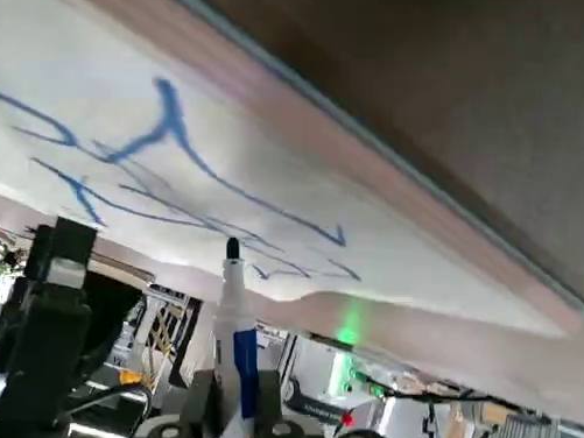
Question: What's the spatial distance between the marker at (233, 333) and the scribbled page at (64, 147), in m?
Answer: 0.075

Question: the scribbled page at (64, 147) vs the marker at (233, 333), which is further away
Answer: marker

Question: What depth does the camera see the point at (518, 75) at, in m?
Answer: 0.049

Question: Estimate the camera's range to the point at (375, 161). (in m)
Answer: 0.072

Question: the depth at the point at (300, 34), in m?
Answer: 0.053

